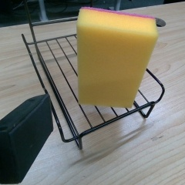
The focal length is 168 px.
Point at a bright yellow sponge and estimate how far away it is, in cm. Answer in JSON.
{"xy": [116, 58], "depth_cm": 15.6}
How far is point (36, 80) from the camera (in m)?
0.276
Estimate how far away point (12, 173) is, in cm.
6.3
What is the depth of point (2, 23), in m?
1.500
